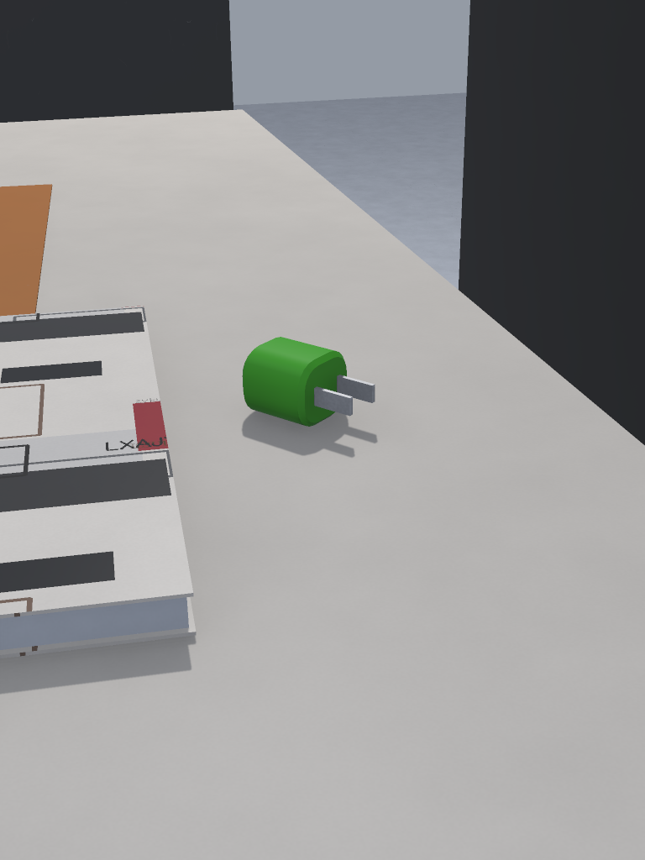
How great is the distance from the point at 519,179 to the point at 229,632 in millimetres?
709

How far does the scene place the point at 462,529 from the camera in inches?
12.82

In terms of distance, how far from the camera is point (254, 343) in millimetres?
461

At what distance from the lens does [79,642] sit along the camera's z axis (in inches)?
10.82

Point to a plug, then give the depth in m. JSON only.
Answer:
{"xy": [301, 382], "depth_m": 0.376}

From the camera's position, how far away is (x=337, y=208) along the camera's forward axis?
65.3 cm

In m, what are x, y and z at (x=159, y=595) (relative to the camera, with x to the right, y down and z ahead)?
(-0.038, 0.039, 0.273)

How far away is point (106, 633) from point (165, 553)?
0.083 feet

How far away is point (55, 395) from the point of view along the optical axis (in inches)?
15.04

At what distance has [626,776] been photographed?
0.770ft

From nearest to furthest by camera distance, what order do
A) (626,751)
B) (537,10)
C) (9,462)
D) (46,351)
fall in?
(626,751) < (9,462) < (46,351) < (537,10)

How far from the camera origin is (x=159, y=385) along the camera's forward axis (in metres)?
0.423

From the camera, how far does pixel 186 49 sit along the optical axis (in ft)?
3.349

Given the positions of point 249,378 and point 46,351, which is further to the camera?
point 46,351

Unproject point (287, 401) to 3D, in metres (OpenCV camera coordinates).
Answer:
(-0.011, -0.010, 0.381)

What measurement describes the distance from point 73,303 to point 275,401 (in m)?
0.161

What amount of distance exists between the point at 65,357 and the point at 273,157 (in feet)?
1.324

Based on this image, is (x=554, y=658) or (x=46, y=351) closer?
(x=554, y=658)
